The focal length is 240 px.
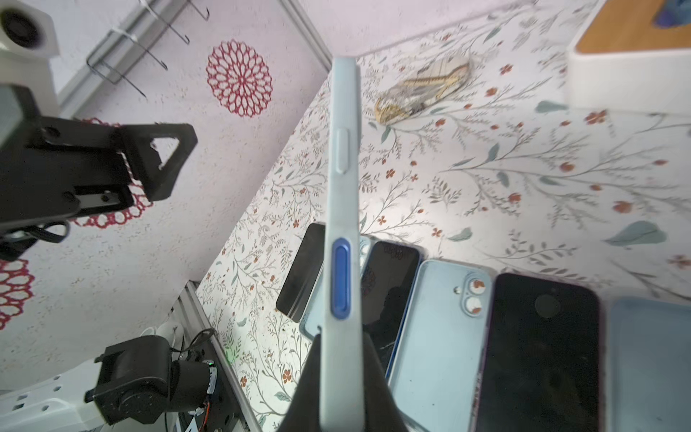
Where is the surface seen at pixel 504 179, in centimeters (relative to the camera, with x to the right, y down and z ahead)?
(18.5, -3.3, 27.7)

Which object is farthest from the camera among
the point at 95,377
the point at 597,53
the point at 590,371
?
the point at 95,377

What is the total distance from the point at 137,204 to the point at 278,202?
0.318 meters

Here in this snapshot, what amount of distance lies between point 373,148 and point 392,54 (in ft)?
0.872

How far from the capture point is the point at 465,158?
320mm

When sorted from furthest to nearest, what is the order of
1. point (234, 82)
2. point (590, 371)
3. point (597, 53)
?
1. point (234, 82)
2. point (597, 53)
3. point (590, 371)

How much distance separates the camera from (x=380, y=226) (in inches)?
13.84

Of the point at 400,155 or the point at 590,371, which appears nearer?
the point at 590,371

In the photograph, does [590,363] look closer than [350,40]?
Yes

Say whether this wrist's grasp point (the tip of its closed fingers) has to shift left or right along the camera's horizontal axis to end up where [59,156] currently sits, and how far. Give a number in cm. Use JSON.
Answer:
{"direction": "left", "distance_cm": 21.1}

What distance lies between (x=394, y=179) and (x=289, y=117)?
19.54 inches

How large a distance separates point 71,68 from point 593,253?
802mm

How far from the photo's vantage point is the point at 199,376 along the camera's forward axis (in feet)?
1.223

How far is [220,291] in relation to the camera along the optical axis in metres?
0.525

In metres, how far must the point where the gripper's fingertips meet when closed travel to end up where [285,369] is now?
0.296

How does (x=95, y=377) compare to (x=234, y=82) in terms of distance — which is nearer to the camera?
(x=95, y=377)

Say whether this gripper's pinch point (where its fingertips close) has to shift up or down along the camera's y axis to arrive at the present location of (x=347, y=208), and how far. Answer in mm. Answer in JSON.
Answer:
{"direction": "up", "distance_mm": 51}

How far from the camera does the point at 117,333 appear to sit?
56.5 cm

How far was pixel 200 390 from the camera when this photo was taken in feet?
1.204

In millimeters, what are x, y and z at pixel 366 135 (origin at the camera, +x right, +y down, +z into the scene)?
(45, -137, 473)

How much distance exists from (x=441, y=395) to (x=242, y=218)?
552 millimetres

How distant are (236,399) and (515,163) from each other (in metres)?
0.481

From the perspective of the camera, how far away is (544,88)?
30.0cm

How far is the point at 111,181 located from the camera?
21.0cm

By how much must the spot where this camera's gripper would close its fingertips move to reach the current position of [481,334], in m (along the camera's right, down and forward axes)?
(0.128, 0.058, 0.128)

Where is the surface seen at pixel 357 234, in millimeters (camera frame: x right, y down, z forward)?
(4, 7, 72)

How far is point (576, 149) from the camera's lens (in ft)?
0.816
